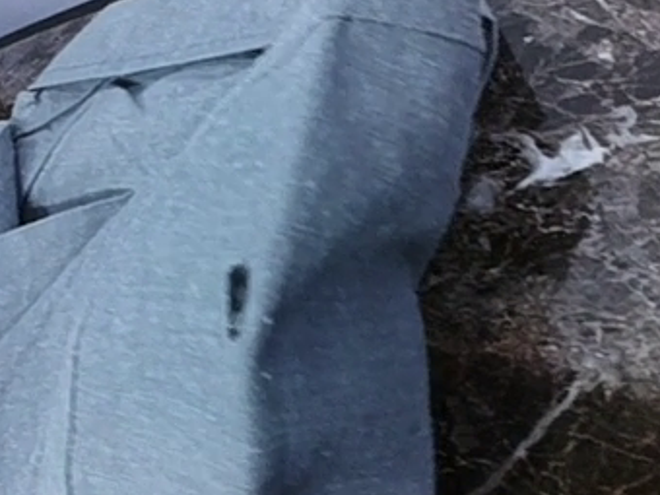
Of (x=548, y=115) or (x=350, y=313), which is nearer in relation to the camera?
(x=350, y=313)

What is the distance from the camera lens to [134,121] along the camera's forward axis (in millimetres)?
185

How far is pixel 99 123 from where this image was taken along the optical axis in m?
0.194

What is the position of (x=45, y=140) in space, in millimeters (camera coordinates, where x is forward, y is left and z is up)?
(210, 96, 36)

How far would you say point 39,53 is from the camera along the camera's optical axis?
31.8cm

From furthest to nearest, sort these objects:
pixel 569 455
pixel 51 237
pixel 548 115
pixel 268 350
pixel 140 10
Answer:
pixel 140 10 > pixel 51 237 > pixel 548 115 > pixel 569 455 > pixel 268 350

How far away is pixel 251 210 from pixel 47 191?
0.435 ft

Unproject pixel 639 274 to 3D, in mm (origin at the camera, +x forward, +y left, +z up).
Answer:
(117, -59, -5)

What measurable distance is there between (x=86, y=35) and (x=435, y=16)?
0.534 ft

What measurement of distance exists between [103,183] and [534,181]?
0.121 m

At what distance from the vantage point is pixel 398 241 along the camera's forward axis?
0.107m

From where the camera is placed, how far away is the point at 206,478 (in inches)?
3.81

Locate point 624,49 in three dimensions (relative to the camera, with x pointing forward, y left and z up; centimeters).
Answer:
(13.8, -6.7, 4.6)

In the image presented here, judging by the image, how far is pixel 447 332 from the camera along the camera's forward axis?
13.5cm

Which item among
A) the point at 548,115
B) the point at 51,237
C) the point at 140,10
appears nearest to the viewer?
the point at 548,115

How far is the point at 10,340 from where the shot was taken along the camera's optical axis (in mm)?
174

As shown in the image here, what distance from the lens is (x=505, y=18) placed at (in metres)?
0.160

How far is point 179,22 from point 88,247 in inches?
2.99

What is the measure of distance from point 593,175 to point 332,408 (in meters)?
0.075

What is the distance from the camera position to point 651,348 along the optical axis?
0.111 m

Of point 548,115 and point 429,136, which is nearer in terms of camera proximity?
point 429,136
